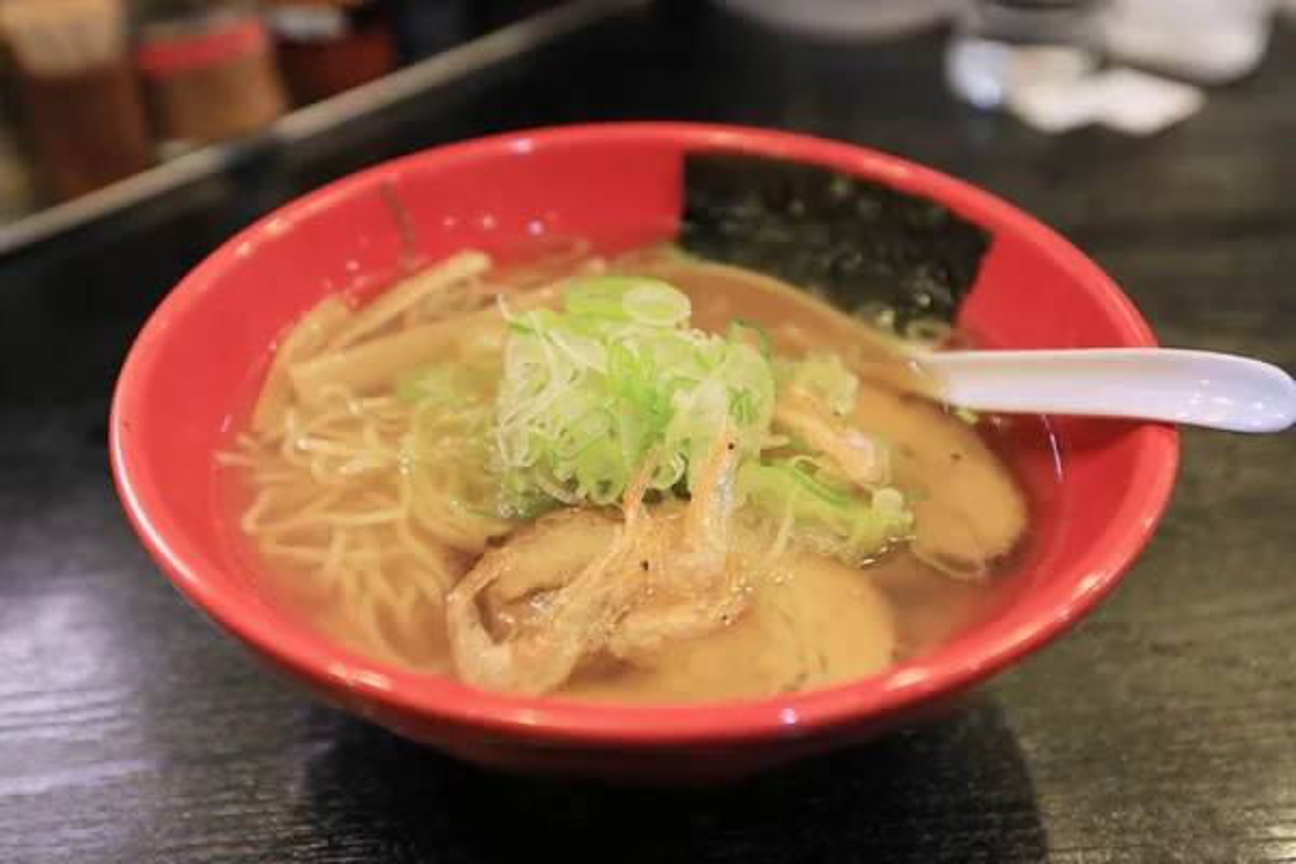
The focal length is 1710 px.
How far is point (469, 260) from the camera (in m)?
0.407
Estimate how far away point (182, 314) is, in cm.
34.0
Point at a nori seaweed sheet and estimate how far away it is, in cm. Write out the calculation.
Location: (830, 234)
Opposite edges: (685, 193), (977, 273)
Size in the image = sqrt((977 - 685)**2 + (273 - 193)**2) = 303 px
Real size ~ 7.1 cm
Depth = focal length * real size / size in the image = 1710 * 7.1 / 303 = 40.1 cm
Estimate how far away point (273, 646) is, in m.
0.270
